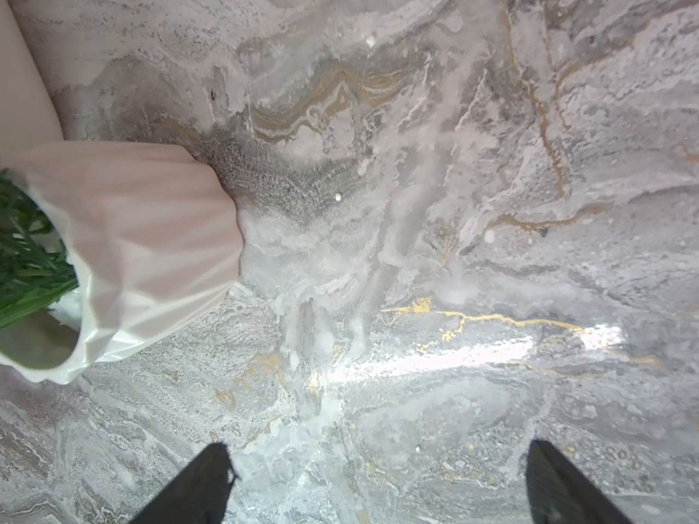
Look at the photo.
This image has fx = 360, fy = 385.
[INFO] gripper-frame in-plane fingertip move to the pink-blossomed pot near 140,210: Left by 9.2 centimeters, then up by 4.0 centimeters.
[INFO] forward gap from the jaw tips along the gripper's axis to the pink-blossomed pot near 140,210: 7.1 centimeters.
